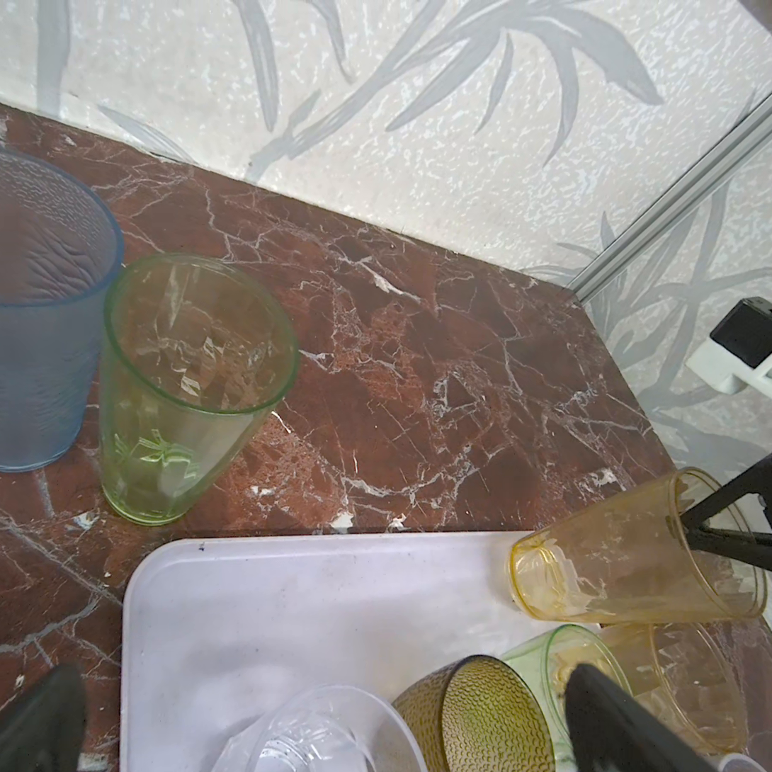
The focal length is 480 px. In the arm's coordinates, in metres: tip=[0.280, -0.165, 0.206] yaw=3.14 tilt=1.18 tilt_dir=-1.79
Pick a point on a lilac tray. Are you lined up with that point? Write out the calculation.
Lilac tray: at (241, 611)
Where the gripper would land if lowered vertically: (142, 767)
Offset right in the picture ≈ 0.041 m
Offset up in the picture ≈ 0.075 m
Picture right, in the arm's axes = (cos(yaw), sin(yaw)) = (cos(3.14), sin(3.14)) = (-1.000, 0.002)
Picture up, in the arm's axes = (-sin(yaw), cos(yaw)) = (-0.002, -1.000)
Move = offset right * picture right + offset up * picture up = 0.041 * (-1.000, 0.002) + 0.075 * (-0.002, -1.000) = (-0.041, -0.075) m
Target = tip + move = (0.280, -0.165) + (-0.041, -0.075) = (0.239, -0.240) m
Length of the move = sqrt((-0.041)^2 + (-0.075)^2) = 0.085 m
Lined up (within 0.02 m)? 0.085 >= 0.02, so no
